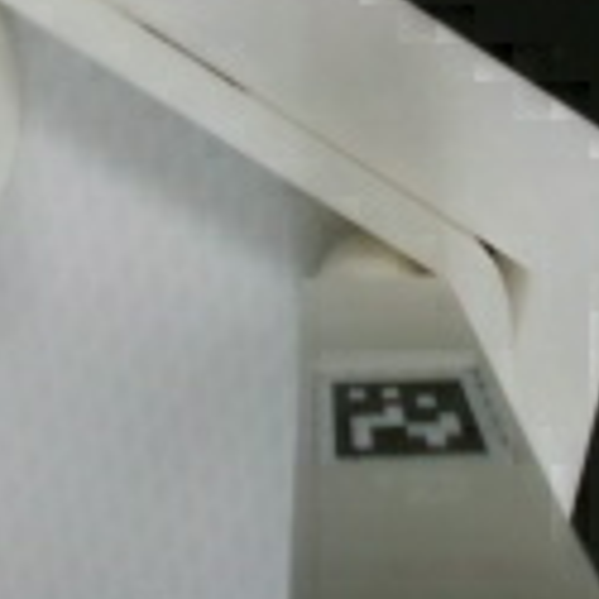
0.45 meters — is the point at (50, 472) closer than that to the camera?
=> Yes.
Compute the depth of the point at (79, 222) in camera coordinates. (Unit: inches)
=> 7.3 inches.
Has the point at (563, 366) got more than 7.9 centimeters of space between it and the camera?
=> Yes.
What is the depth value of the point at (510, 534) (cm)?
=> 8.2 centimeters.
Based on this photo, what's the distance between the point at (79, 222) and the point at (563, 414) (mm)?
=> 115 millimeters.
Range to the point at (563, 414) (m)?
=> 0.163 meters.
